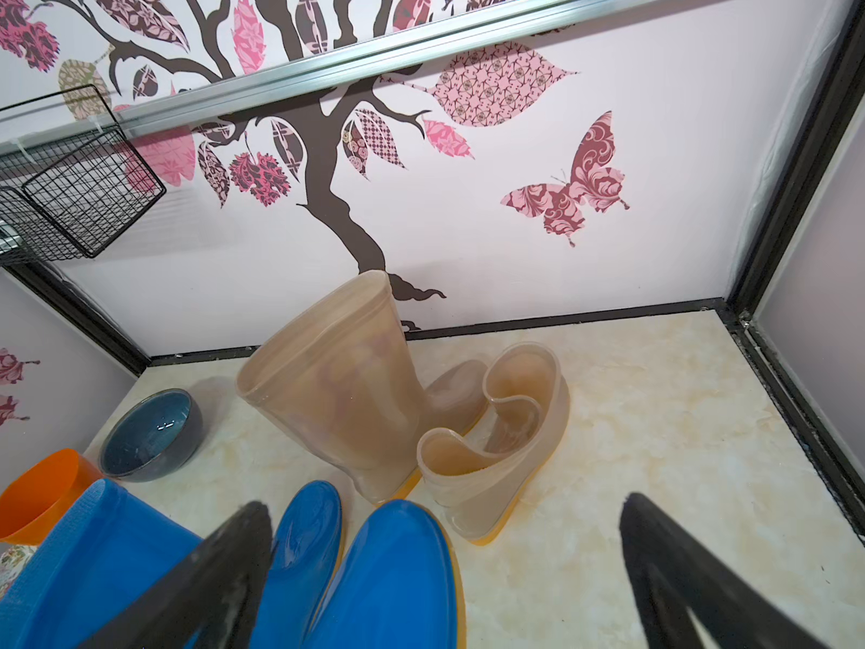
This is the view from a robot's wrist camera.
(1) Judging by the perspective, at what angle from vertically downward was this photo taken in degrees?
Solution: 46°
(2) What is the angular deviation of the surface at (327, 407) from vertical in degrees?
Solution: 8°
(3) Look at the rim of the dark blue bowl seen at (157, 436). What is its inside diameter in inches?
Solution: 5.1 inches
